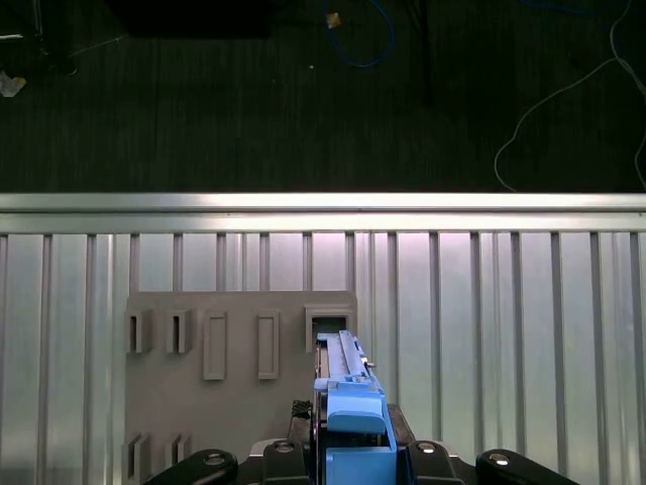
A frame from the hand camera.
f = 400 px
I want to know how far the point at (x=280, y=60) is from the camera. Tell me briefly.
Answer: Close to 1.21 m.
Does the point at (x=270, y=459) sit beyond the 0.04 m mark from the camera?
Answer: Yes
Verify: the point at (x=609, y=96) has smaller depth from the camera than the point at (x=252, y=349).
Answer: No
How far does the camera sit from the point at (x=620, y=404)? Tell me briefly.
Answer: 0.38 m or so.
